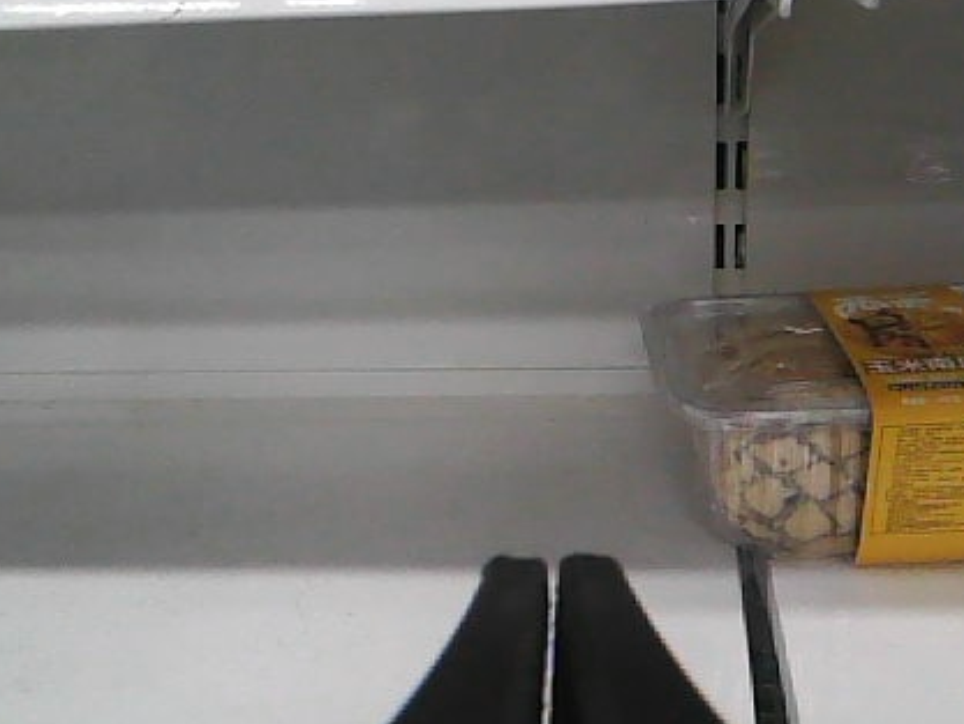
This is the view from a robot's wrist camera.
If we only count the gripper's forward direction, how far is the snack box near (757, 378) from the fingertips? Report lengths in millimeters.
378 mm
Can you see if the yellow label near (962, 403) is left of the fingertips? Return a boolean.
false
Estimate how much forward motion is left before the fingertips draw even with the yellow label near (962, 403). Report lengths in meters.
0.334 m
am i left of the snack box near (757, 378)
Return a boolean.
true
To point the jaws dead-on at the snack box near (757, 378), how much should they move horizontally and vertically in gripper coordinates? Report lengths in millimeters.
94 mm right, then 124 mm down
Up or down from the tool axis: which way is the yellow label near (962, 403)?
down
